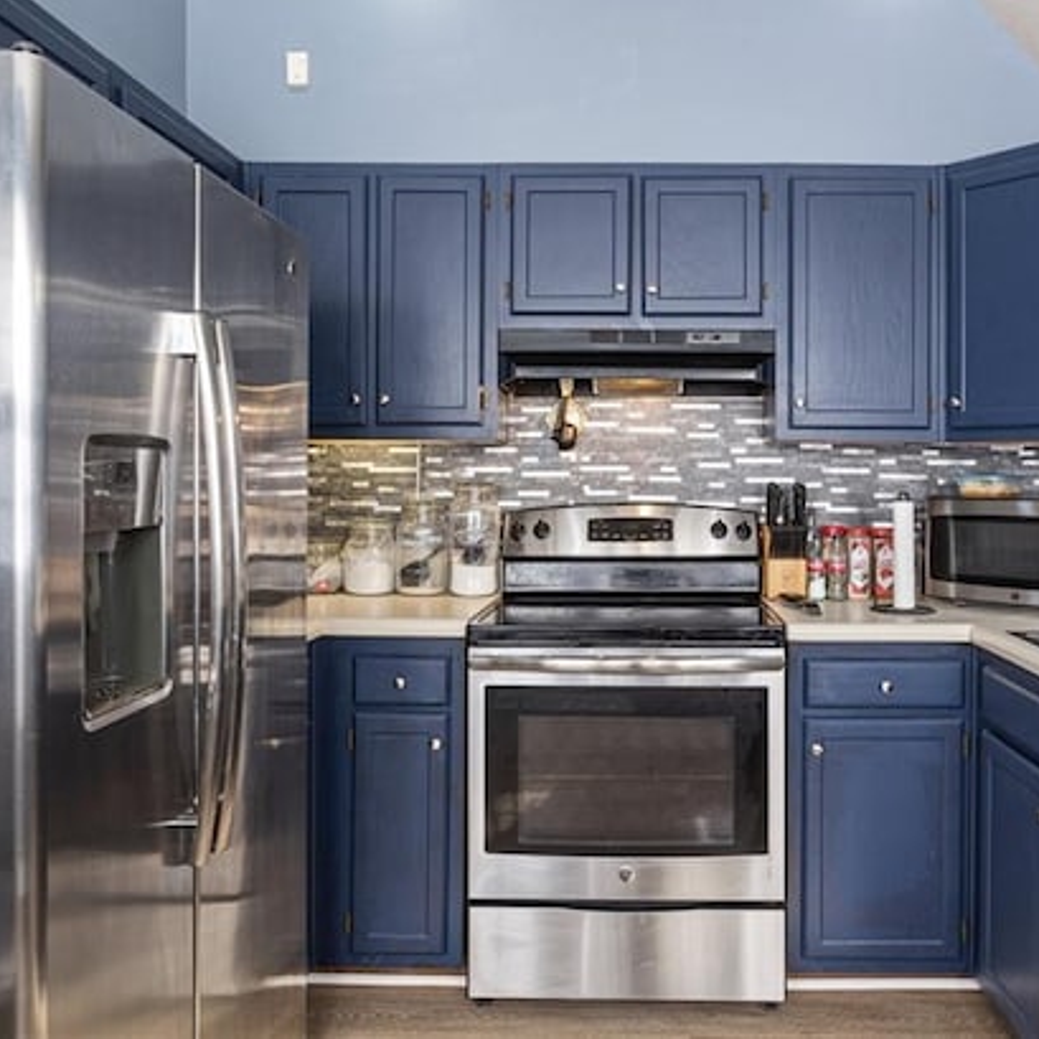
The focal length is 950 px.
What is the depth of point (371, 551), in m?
2.85
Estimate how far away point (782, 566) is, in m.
2.74
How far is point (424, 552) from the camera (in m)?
2.90
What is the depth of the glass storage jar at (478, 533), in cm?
284.8
